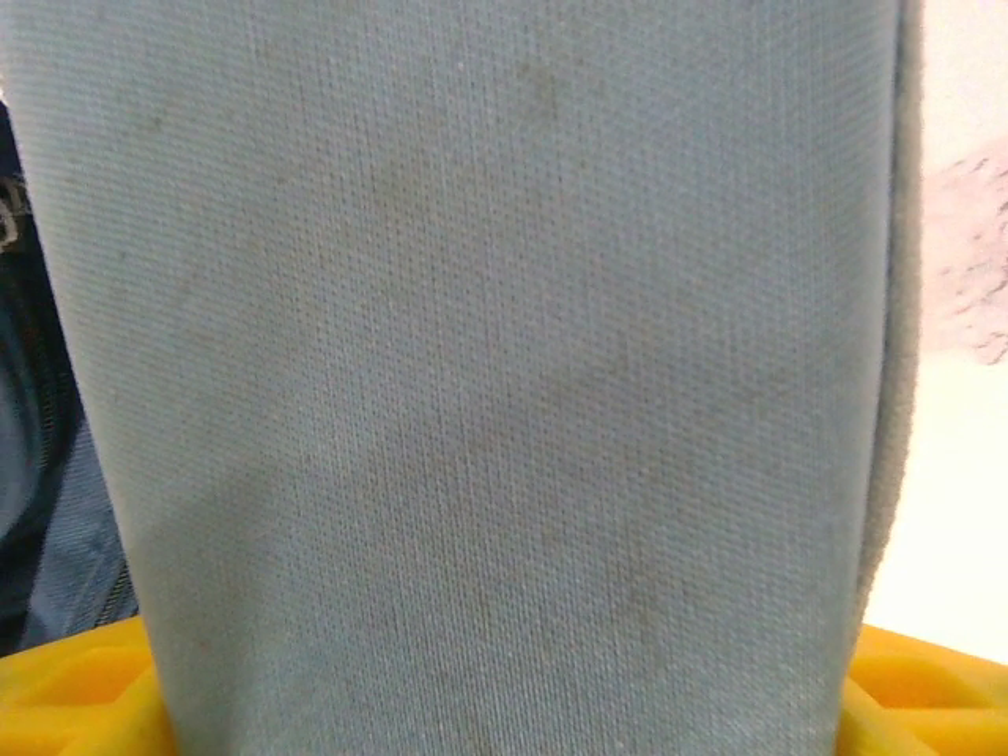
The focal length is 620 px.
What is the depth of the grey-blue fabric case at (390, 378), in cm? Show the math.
Actual size: about 7.7 cm
Edges: (77, 378), (912, 378)
Size in the image = 912 - 77 = 835 px
Depth = focal length * actual size / size in the image = 620 * 7.7 / 835 = 5.7 cm
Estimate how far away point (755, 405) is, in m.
0.052
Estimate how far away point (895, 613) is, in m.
0.140
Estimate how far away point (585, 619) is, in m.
0.057
